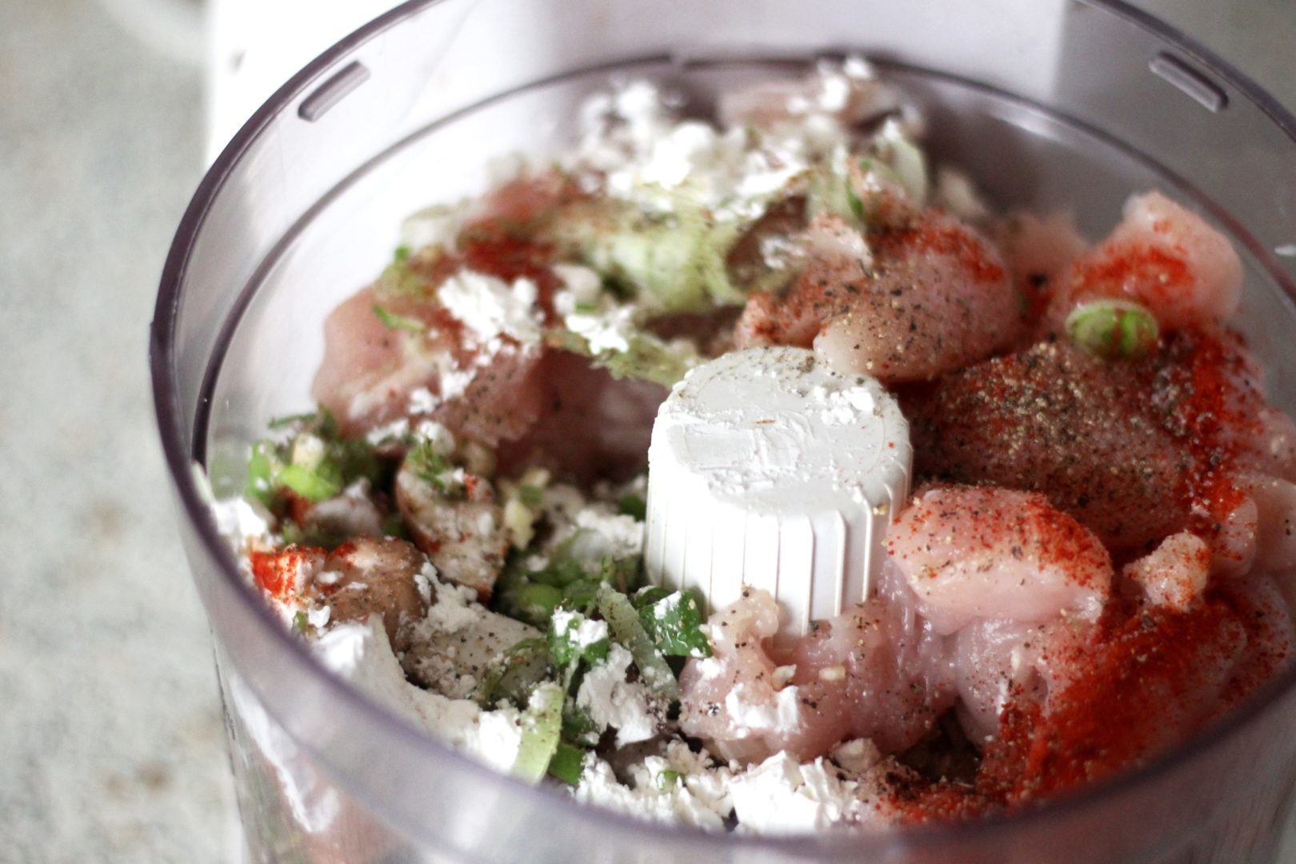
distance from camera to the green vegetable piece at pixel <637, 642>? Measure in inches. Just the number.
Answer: 11.6
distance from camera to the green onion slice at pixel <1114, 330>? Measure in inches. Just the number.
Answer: 12.7
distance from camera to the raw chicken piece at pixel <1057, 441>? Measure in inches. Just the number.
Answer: 12.0
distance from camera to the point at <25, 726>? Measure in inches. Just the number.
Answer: 14.9
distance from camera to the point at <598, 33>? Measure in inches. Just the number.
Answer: 15.1
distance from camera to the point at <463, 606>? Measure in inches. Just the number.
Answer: 12.0
